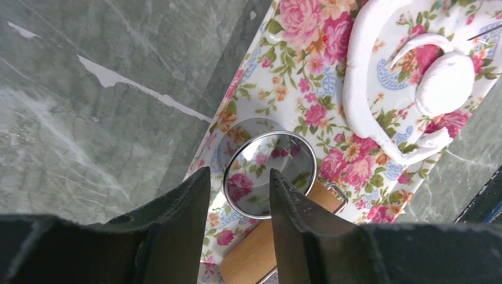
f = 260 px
Estimate how much forward motion is left before the fingertips come level with the flowered tray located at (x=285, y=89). Report lengths in m. A rough figure will do.
0.06 metres forward.
Tell me which way, left or right, the TCP should go for the flowered tray.
Confirmed: right.
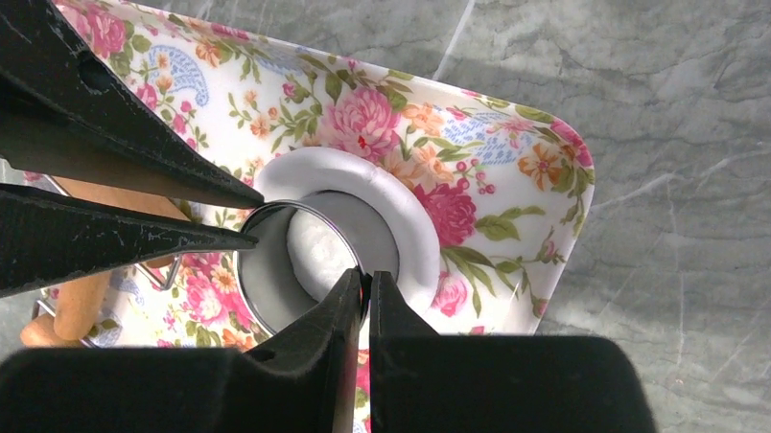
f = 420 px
Estimate how much forward motion is left before the fingertips come level with the wooden rolling pin located at (x=83, y=291). Report lengths in m. A rough figure will do.
0.05 metres forward.
Tell me which way, left or right, the TCP should go for the wooden rolling pin located at (x=83, y=291).
Confirmed: left.
